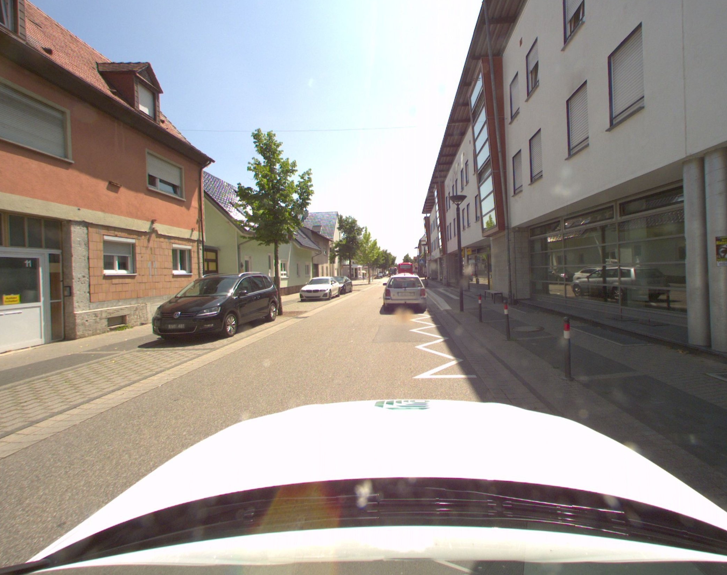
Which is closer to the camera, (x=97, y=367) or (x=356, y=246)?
(x=97, y=367)

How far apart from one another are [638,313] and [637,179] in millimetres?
3136

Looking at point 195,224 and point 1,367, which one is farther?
point 195,224

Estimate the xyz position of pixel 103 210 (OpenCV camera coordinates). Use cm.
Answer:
(-781, -233, 1110)

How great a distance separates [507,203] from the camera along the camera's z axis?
42.5 feet

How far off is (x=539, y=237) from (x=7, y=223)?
15.1 m

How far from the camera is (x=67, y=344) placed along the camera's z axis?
9.60m

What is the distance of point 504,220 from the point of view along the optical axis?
12.9 metres

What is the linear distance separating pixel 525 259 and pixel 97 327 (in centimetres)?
1445

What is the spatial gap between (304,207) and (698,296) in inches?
518

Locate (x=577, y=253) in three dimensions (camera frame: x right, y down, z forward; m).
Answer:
(20.76, -3.17, 30.67)

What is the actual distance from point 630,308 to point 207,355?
31.2 ft

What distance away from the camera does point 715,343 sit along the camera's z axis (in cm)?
442

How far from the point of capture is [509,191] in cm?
1284

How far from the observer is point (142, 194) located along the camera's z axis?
12.7 m

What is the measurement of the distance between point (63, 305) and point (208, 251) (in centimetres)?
939

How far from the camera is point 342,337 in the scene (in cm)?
831

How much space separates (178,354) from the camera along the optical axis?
25.1 ft

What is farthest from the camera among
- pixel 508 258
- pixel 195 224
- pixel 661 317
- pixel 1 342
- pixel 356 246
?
pixel 356 246

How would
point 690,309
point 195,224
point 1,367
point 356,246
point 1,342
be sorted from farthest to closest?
point 356,246
point 195,224
point 1,342
point 1,367
point 690,309

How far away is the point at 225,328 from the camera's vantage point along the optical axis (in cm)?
935

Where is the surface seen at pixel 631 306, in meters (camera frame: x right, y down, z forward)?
(6.62, 0.47, 7.72)

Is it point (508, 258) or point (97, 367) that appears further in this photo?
point (508, 258)
